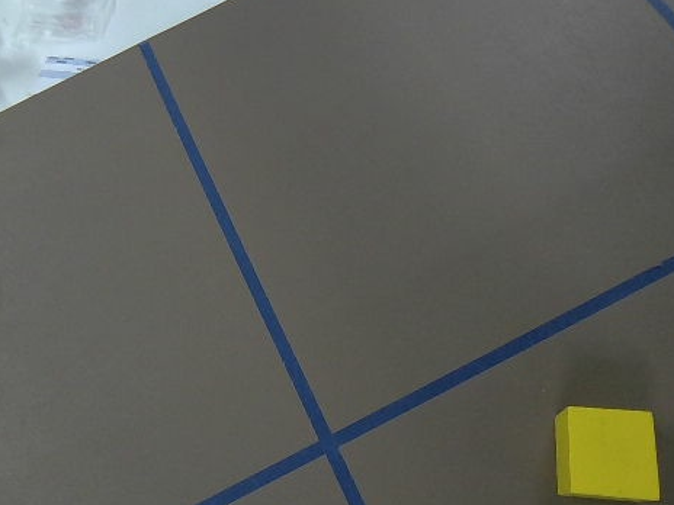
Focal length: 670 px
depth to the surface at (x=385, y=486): 46 cm.
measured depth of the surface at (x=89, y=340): 53 cm.
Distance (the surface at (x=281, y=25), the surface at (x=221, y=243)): 21 cm.
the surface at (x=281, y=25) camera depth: 61 cm.
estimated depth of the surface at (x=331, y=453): 48 cm.
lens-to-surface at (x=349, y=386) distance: 49 cm.
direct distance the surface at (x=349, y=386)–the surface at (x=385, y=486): 7 cm.
